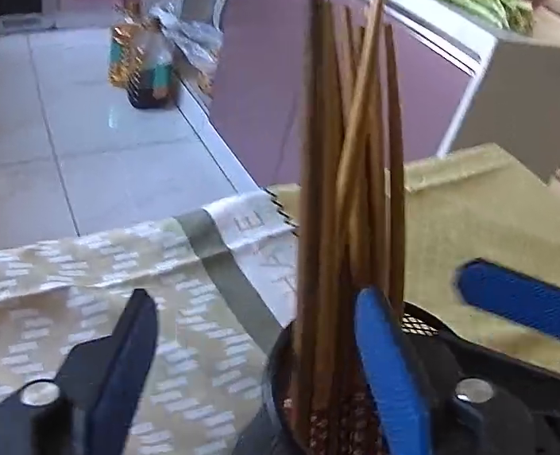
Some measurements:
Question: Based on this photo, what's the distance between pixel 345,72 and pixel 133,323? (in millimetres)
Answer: ~117 mm

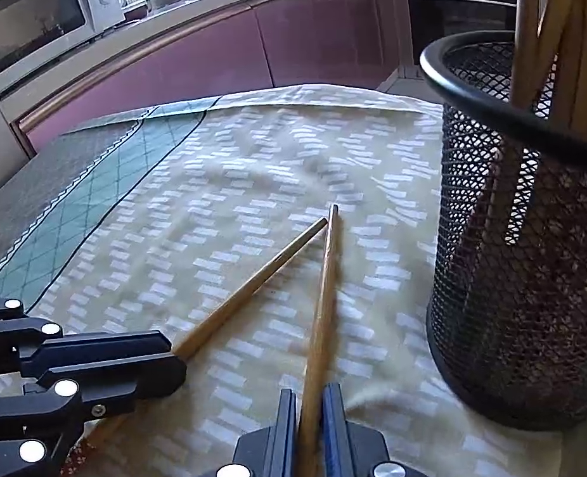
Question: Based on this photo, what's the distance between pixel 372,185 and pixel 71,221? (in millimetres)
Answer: ~215 mm

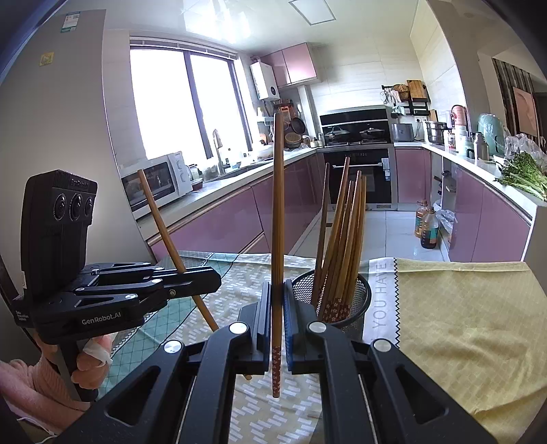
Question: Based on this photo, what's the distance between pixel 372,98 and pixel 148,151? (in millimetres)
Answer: ~2581 mm

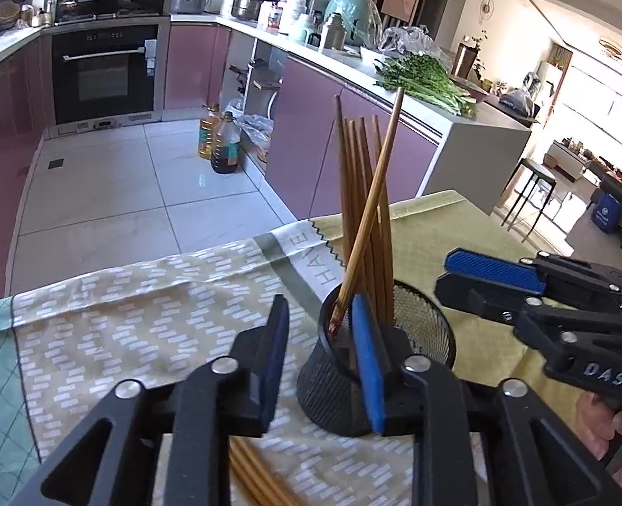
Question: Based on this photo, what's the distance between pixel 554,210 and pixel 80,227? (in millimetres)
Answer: ~4621 mm

